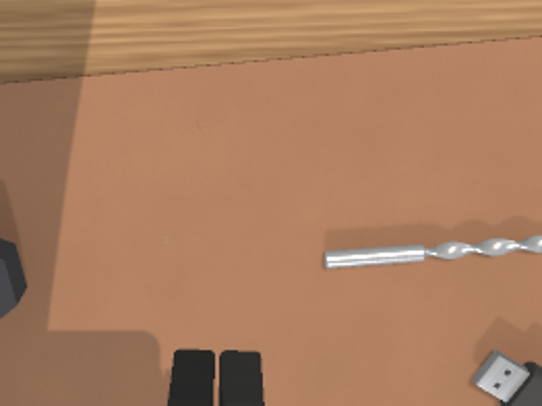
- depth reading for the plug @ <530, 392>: 283 mm
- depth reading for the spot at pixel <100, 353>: 287 mm
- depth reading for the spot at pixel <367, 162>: 269 mm
